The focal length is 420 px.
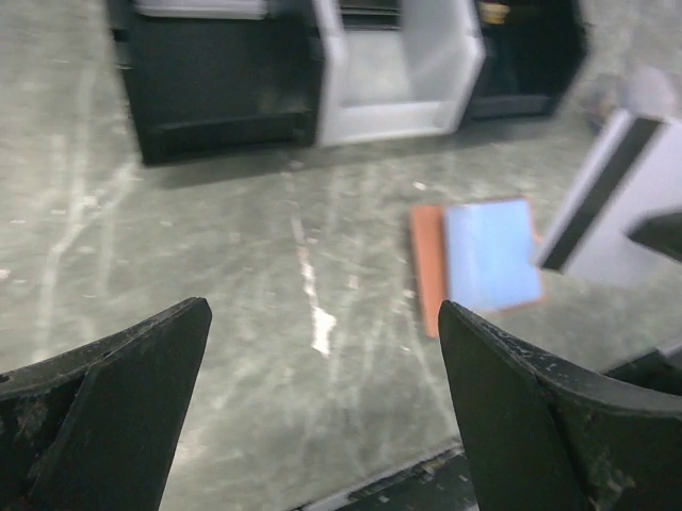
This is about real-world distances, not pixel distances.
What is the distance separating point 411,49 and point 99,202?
0.27m

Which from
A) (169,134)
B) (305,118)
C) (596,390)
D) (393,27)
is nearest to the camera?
(596,390)

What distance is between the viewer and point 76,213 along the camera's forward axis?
270mm

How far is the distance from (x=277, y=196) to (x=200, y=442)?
7.30 inches

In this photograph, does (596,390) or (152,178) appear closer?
(596,390)

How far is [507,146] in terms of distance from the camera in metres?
0.41

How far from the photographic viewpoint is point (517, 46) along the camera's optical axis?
0.40 metres

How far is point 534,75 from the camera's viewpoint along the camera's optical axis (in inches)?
15.26

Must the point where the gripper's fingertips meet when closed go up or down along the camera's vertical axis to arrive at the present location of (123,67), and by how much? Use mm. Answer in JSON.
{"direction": "up", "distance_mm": 118}

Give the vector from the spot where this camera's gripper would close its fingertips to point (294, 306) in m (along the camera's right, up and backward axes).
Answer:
(-0.036, -0.018, -0.170)

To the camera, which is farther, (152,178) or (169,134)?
(152,178)

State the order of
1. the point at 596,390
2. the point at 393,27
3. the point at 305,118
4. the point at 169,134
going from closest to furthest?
the point at 596,390 < the point at 169,134 < the point at 305,118 < the point at 393,27

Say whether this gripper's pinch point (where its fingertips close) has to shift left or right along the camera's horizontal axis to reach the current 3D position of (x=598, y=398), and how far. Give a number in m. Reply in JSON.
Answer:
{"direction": "right", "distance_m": 0.039}

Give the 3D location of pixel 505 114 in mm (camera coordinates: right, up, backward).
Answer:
(144, 125, -360)

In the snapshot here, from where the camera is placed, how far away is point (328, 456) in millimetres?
322

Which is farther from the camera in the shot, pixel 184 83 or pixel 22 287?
pixel 184 83

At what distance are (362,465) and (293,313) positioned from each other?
13.6 centimetres

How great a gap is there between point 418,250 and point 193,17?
240mm

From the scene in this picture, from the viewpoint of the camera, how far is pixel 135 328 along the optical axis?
0.354ft

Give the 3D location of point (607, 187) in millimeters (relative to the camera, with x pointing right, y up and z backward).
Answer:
(114, 30, -175)

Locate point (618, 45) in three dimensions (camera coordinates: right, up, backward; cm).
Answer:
(32.2, 24.6, -47.7)

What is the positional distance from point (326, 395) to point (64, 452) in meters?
0.27

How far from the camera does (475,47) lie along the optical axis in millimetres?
296

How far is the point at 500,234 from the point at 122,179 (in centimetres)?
30.9

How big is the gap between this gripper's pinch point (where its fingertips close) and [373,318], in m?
0.20

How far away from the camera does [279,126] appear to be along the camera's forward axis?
0.28m

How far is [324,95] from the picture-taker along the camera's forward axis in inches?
10.79
